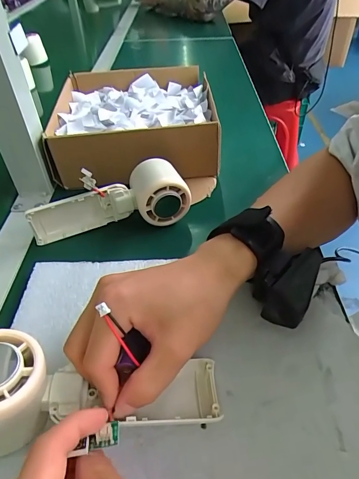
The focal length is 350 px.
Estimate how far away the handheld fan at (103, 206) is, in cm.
36.5
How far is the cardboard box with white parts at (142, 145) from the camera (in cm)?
48.4
